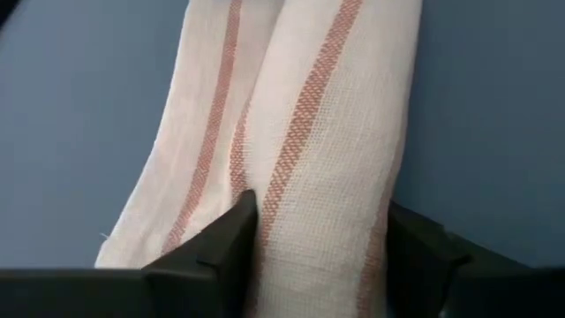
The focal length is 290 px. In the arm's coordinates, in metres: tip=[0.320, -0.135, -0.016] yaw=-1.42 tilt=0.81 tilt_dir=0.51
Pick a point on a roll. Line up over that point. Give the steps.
Roll: at (322, 216)
Where the gripper would land: (311, 212)
Gap right in the picture ≈ 0.010 m
Gap up in the picture ≈ -0.008 m
Picture right, in the arm's axes = (cos(yaw), sin(yaw)) = (cos(-1.42), sin(-1.42)) = (0.150, -0.989)
Picture up, in the arm's axes = (-sin(yaw), cos(yaw)) = (0.989, 0.150)
Move = gap right × picture right + gap up × picture up = 0.010 × (0.150, -0.989) + (-0.008) × (0.989, 0.150) = (-0.006, -0.011) m
Goal = tip + move = (0.320, -0.135) + (-0.006, -0.011) = (0.314, -0.146) m
Distance to move = √((-0.006)² + (-0.011)²) = 0.013 m
Already lined up (within 0.02 m)? 0.013 < 0.02, so yes
